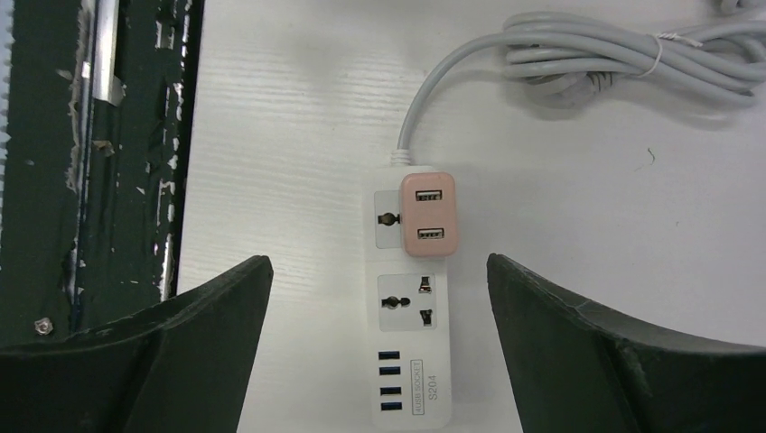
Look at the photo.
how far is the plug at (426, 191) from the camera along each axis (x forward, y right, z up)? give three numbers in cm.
(18.5, 2.2, 1.2)
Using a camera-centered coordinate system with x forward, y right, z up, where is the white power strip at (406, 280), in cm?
(22.9, 1.5, -3.6)
